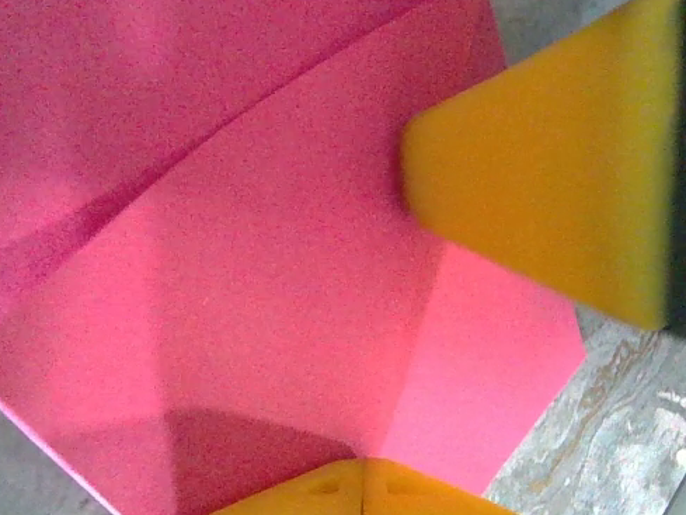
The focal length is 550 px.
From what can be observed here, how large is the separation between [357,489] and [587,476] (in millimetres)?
101

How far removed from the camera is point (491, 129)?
0.224ft

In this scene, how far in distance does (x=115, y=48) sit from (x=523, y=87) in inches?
1.78

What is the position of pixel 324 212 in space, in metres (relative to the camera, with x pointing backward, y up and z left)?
(-0.078, 0.006, 0.003)

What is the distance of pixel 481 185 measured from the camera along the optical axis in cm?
7.1

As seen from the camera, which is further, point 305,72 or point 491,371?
point 491,371

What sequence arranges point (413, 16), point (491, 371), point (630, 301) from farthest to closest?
point (491, 371), point (413, 16), point (630, 301)

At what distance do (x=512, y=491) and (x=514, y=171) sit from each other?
0.294 ft

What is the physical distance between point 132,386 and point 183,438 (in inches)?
0.40

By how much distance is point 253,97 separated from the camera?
71 mm

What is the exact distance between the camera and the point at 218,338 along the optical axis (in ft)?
0.23

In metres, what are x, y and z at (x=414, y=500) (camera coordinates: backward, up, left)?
(-0.073, -0.033, -0.010)

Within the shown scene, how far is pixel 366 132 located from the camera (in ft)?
0.27

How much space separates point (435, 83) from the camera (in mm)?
88

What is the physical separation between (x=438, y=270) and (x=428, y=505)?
0.04m

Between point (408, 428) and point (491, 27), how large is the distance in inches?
2.80

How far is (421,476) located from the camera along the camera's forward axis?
0.262 ft

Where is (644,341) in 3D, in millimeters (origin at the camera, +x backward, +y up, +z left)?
(-159, -25, -89)

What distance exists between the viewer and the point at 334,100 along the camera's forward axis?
0.08 meters

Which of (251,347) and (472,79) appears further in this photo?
(472,79)

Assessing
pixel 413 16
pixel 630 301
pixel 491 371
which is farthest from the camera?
pixel 491 371

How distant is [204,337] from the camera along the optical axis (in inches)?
2.71
